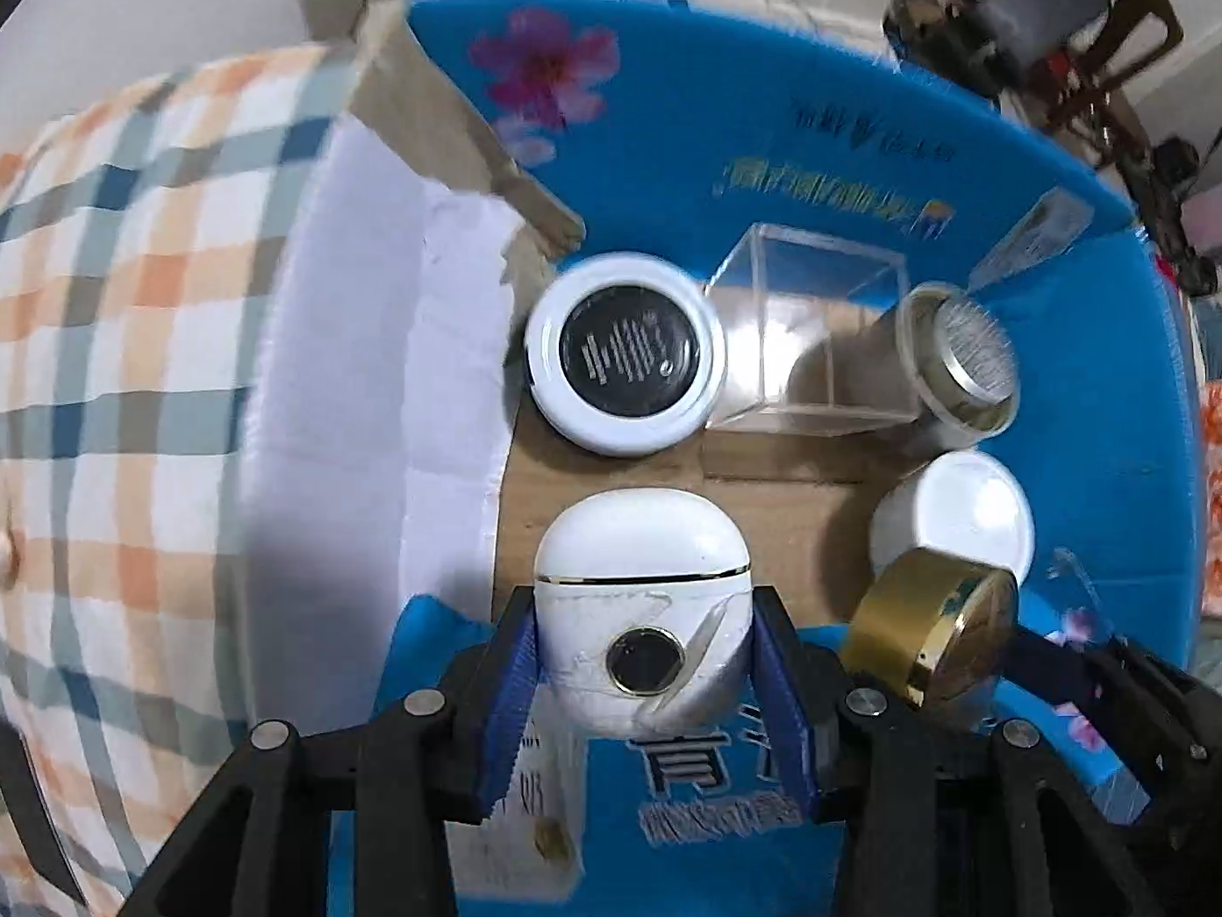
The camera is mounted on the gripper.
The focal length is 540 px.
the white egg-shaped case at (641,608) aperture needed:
4.5 centimetres
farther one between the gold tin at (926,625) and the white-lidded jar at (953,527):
the white-lidded jar
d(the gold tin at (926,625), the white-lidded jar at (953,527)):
8.8 centimetres
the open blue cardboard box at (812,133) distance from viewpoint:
16.2 centimetres
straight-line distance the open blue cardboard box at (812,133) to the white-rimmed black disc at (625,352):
10.8 centimetres
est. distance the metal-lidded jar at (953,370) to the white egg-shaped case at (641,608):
15.4 centimetres
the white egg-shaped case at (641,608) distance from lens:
10.4 centimetres
